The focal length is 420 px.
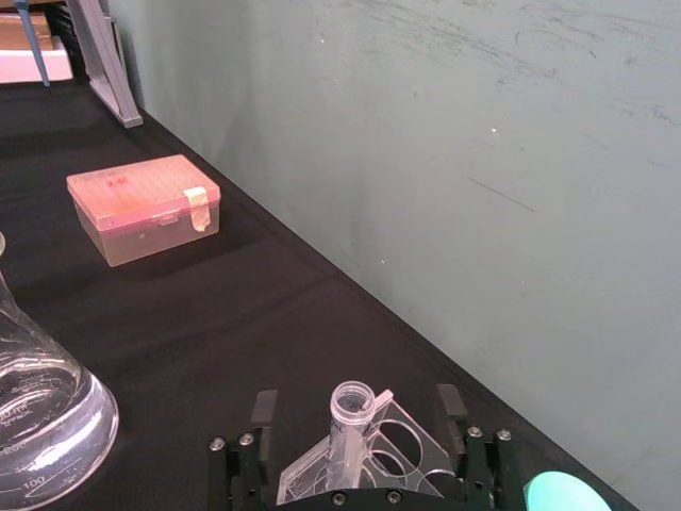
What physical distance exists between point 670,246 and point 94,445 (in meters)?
0.63

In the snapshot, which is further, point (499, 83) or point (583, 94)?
point (499, 83)

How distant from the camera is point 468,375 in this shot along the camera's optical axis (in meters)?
0.35

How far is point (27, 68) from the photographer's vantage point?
4.649 feet

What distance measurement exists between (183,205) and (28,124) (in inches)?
13.84

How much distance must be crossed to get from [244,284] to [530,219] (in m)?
0.46

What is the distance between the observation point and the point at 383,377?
0.34 m

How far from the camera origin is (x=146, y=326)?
339 millimetres

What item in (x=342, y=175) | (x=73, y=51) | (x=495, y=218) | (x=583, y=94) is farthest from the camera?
(x=73, y=51)

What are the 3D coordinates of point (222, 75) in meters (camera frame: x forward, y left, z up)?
(1.098, 0.305, 0.478)

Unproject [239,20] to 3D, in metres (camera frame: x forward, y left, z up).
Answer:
(0.962, 0.228, 0.546)

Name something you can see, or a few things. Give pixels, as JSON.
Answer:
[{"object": "slim clear test tube", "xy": [350, 427]}]

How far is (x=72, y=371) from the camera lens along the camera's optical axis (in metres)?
0.23

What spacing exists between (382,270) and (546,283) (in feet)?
1.17

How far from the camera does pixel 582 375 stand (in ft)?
2.20

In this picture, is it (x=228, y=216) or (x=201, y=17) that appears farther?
(x=201, y=17)

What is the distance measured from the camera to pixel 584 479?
0.30m

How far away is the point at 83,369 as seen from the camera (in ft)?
0.81
